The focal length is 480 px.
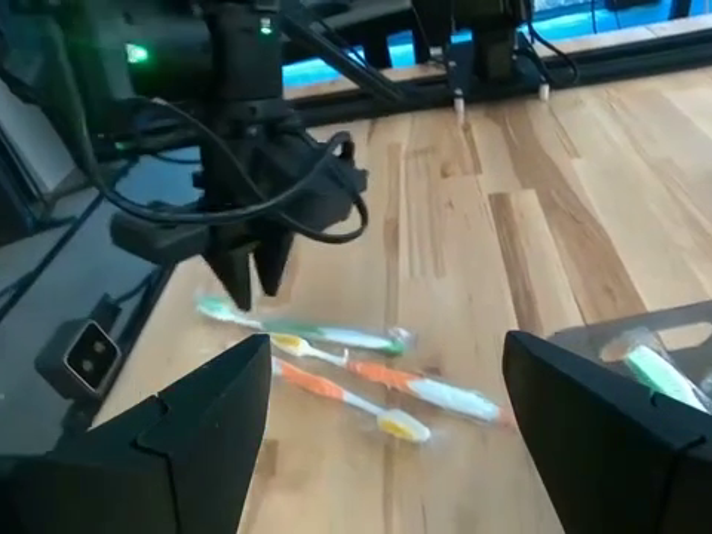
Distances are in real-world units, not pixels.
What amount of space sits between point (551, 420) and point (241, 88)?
0.257 meters

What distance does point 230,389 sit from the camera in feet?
0.249

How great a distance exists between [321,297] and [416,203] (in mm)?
150

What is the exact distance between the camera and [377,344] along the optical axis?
1.171ft

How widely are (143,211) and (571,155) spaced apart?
0.427m

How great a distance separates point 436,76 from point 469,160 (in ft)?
0.720

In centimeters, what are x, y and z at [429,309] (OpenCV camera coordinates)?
(5.7, 3.3, 37.5)

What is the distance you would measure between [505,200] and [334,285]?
186 millimetres

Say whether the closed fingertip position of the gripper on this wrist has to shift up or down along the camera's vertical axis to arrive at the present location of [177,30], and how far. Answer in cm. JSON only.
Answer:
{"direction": "up", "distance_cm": 14.2}

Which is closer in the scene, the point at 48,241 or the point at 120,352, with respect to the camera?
the point at 120,352

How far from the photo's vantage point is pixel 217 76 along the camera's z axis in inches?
10.74

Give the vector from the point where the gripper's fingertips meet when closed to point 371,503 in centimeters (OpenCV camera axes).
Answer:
(0.0, 11.5, 16.0)

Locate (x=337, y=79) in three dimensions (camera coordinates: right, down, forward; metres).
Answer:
(-0.031, -0.311, 0.793)

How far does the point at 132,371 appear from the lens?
0.384m

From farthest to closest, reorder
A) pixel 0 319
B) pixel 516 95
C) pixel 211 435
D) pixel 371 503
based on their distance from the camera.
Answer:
1. pixel 0 319
2. pixel 516 95
3. pixel 371 503
4. pixel 211 435

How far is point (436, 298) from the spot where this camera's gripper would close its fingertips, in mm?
278

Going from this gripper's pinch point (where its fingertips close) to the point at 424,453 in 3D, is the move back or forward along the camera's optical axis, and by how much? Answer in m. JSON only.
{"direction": "forward", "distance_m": 0.177}

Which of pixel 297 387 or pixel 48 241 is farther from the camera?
pixel 48 241

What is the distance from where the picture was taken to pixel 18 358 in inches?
67.04

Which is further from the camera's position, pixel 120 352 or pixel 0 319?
pixel 0 319

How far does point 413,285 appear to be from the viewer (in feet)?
1.310

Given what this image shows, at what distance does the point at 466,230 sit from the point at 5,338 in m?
2.011

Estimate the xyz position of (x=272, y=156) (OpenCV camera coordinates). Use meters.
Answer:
(-0.052, -0.069, 0.300)

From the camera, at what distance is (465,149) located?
554 millimetres

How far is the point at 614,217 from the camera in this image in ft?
1.363

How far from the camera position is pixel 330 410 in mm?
321

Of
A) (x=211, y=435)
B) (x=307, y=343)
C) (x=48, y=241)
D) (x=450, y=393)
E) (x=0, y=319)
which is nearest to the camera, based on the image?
(x=211, y=435)
